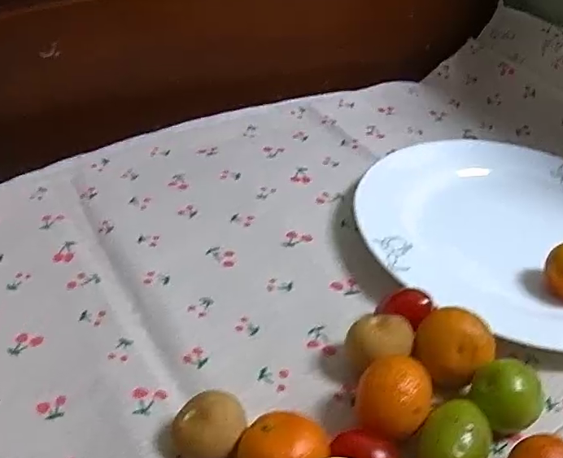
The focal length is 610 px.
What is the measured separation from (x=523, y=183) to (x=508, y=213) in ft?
0.144

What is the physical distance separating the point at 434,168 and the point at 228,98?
18.7cm

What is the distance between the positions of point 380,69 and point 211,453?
398 mm

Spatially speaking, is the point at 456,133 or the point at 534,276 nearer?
the point at 534,276

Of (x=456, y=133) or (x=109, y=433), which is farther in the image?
(x=456, y=133)

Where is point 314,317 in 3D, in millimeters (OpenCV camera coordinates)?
(15, 42, 284)

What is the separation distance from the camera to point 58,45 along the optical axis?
408 millimetres

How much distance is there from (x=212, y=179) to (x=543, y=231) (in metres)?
0.205

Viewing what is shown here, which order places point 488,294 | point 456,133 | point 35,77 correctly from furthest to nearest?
point 456,133 → point 35,77 → point 488,294

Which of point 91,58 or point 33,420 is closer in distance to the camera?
point 33,420

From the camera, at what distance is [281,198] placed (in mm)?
365

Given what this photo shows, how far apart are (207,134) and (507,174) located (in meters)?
0.209

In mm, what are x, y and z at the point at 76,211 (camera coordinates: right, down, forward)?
(-123, -14, 352)

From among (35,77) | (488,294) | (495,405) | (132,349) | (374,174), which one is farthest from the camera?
(35,77)

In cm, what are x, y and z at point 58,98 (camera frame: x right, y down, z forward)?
(-16.7, -10.3, 43.1)

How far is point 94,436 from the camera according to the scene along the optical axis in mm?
225

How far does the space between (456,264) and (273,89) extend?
0.250 metres

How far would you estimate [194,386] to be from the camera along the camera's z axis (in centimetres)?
24.7

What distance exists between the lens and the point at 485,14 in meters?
0.519

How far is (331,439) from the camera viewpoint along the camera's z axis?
0.743ft

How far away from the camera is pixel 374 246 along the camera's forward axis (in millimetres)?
304

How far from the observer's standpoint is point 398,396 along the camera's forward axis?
8.38 inches

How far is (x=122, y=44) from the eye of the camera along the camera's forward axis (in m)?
0.427
